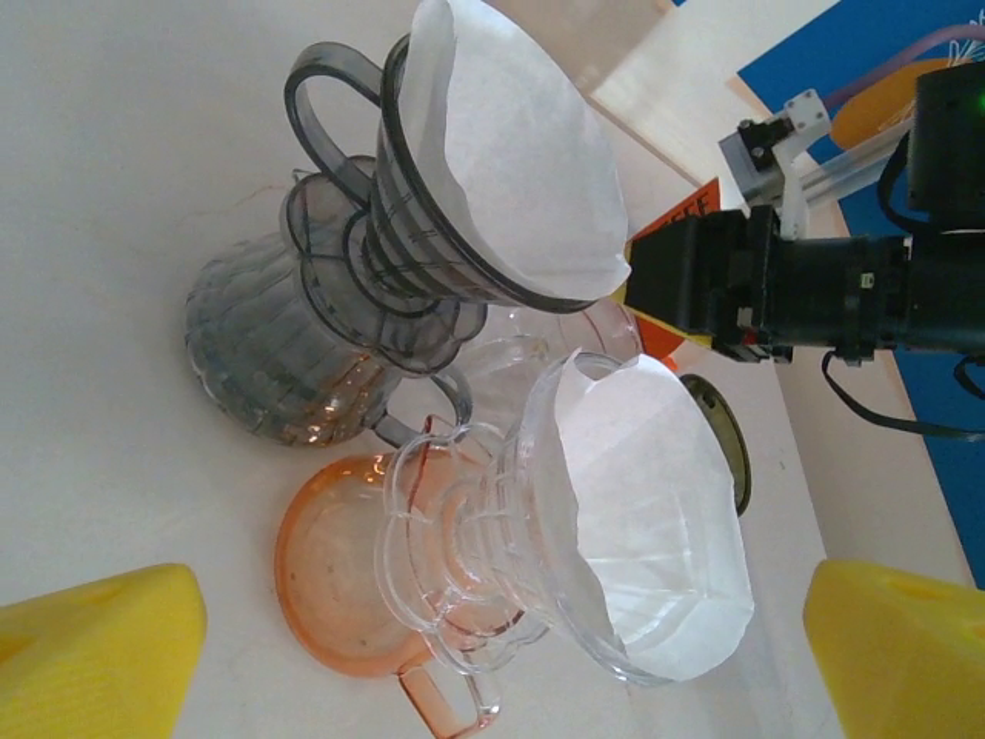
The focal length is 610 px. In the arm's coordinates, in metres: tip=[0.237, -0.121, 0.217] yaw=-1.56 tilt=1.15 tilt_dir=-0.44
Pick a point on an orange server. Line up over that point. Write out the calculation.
Orange server: at (322, 578)
Where the gripper would land: (123, 661)
Gap right in the image ≈ 0.075 m
Gap up in the image ≈ 0.039 m
Image right, in the arm's axes = (cos(yaw), sin(yaw)) = (cos(-1.56), sin(-1.56)) = (0.011, -1.000)
Image up, in the arm's axes = (-sin(yaw), cos(yaw)) = (1.000, 0.011)
Move = gap right × image right + gap up × image up = 0.075 × (0.011, -1.000) + 0.039 × (1.000, 0.011) = (0.040, -0.075) m
Target = tip + move = (0.237, -0.121) + (0.040, -0.075) = (0.277, -0.196) m
Distance to move = √(0.040² + (-0.075)²) = 0.085 m
Lined up before moving (within 0.02 m)? 0.085 ≥ 0.02, so no
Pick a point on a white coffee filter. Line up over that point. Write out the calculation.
White coffee filter: at (656, 516)
Where the gripper would land: (123, 661)
Gap right in the image ≈ 0.131 m
Gap up in the image ≈ 0.048 m
Image right, in the arm's axes = (cos(yaw), sin(yaw)) = (cos(-1.56), sin(-1.56)) = (0.011, -1.000)
Image up, in the arm's axes = (-sin(yaw), cos(yaw)) = (1.000, 0.011)
Move = gap right × image right + gap up × image up = 0.131 × (0.011, -1.000) + 0.048 × (1.000, 0.011) = (0.049, -0.130) m
Target = tip + move = (0.237, -0.121) + (0.049, -0.130) = (0.286, -0.251) m
Distance to move = √(0.049² + (-0.130)²) = 0.139 m
Lined up before moving (within 0.02 m)? 0.139 ≥ 0.02, so no
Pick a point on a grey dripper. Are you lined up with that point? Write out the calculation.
Grey dripper: at (404, 188)
Where the gripper would land: (123, 661)
Gap right in the image ≈ -0.002 m
Gap up in the image ≈ 0.113 m
Image right, in the arm's axes = (cos(yaw), sin(yaw)) = (cos(-1.56), sin(-1.56)) = (0.011, -1.000)
Image up, in the arm's axes = (-sin(yaw), cos(yaw)) = (1.000, 0.011)
Move = gap right × image right + gap up × image up = -0.002 × (0.011, -1.000) + 0.113 × (1.000, 0.011) = (0.113, 0.003) m
Target = tip + move = (0.237, -0.121) + (0.113, 0.003) = (0.350, -0.118) m
Distance to move = √(0.113² + 0.003²) = 0.113 m
Lined up (within 0.02 m)? 0.113 ≥ 0.02, so no
